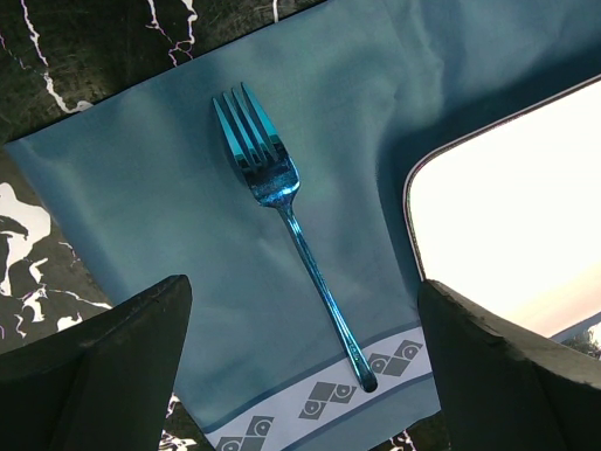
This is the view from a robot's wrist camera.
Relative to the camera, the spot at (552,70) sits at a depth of 9.8 inches.
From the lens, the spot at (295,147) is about 9.1 inches away.
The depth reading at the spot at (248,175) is 8.6 inches.
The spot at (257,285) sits 10.0 inches from the camera.
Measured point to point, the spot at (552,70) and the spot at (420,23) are 3.4 inches apart.
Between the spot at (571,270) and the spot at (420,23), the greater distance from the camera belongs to the spot at (571,270).
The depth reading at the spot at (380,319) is 11.3 inches.
